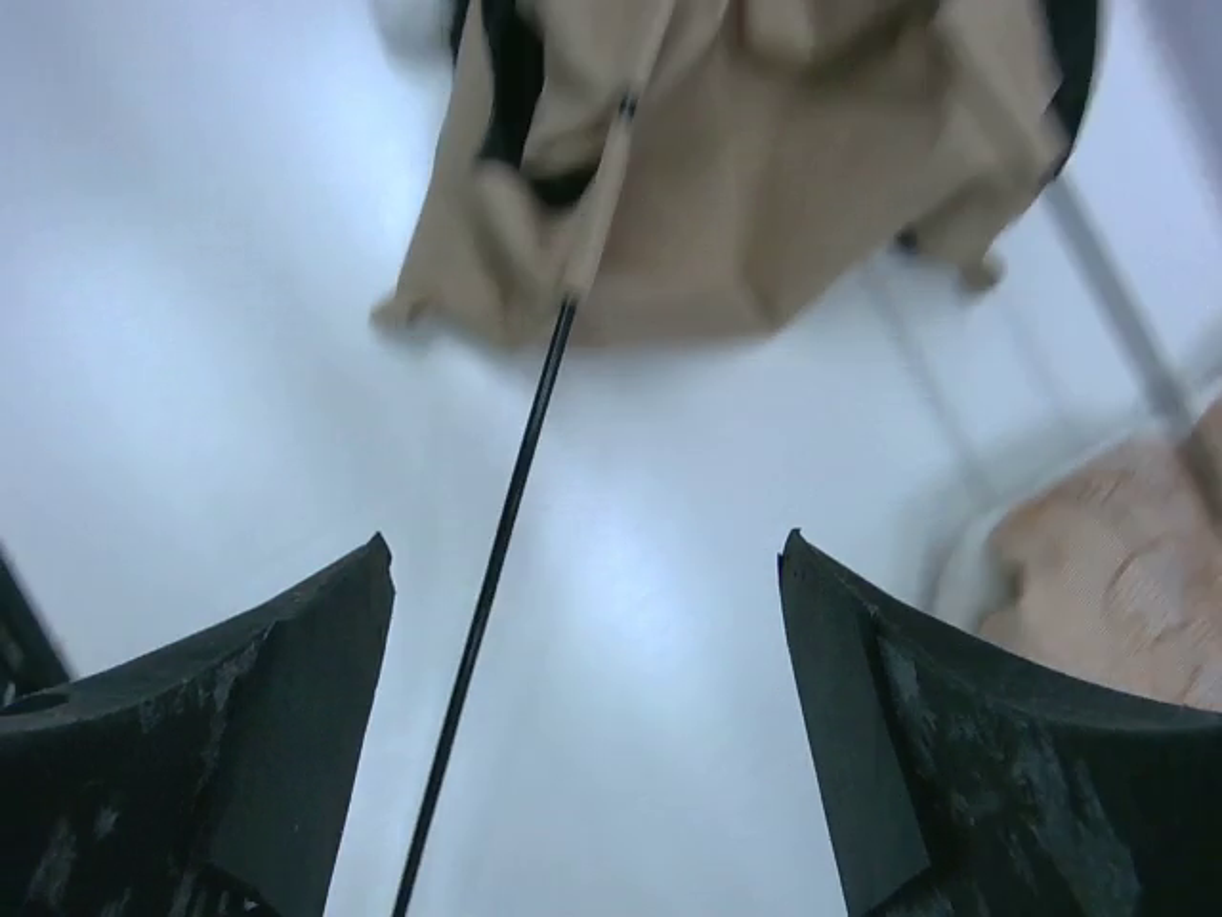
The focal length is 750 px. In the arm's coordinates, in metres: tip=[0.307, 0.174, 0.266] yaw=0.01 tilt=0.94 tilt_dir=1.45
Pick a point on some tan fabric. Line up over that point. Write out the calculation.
Tan fabric: pixel (804, 128)
Where the gripper would land: (518, 526)
Gap right in the image ≈ 0.125 m
Gap up in the image ≈ 0.180 m
Image right, in the arm's axes = (cos(yaw), sin(yaw)) = (cos(0.01), sin(0.01)) = (1.000, 0.010)
Image up, in the arm's axes = (-sin(yaw), cos(yaw)) = (-0.010, 1.000)
Move = gap right · image right + gap up · image up = 0.125 · (1.000, 0.010) + 0.180 · (-0.010, 1.000) = (0.123, 0.181) m
Target = tip + move = (0.307, 0.174) + (0.123, 0.181) = (0.430, 0.355) m
Length of the move = √(0.123² + 0.181²) = 0.219 m
Lined up before moving (within 0.02 m)? 0.219 ≥ 0.02, so no
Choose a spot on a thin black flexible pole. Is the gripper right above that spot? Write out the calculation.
Thin black flexible pole: pixel (566, 316)
Where the gripper would land: (518, 526)
Gap right in the image ≈ 0.014 m
Gap up in the image ≈ 0.086 m
Image right, in the arm's axes = (cos(yaw), sin(yaw)) = (cos(0.01), sin(0.01)) = (1.000, 0.010)
Image up, in the arm's axes = (-sin(yaw), cos(yaw)) = (-0.010, 1.000)
Move = gap right · image right + gap up · image up = 0.014 · (1.000, 0.010) + 0.086 · (-0.010, 1.000) = (0.013, 0.086) m
Target = tip + move = (0.307, 0.174) + (0.013, 0.086) = (0.320, 0.260) m
Length of the move = √(0.013² + 0.086²) = 0.087 m
Lined up (within 0.02 m)? 0.087 ≥ 0.02, so no
